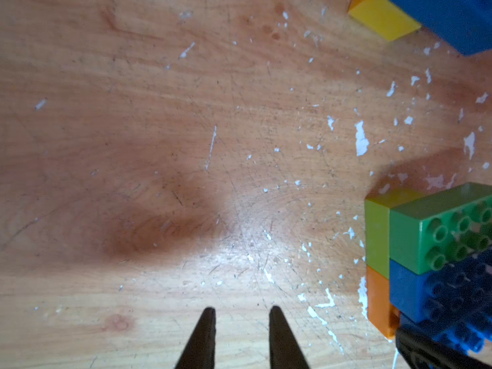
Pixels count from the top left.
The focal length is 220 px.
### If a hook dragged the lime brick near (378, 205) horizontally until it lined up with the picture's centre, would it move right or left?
left

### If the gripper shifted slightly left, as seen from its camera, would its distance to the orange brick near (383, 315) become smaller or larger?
larger

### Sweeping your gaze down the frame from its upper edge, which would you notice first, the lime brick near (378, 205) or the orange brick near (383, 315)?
the lime brick

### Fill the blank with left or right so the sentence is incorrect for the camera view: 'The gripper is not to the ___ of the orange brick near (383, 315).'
left

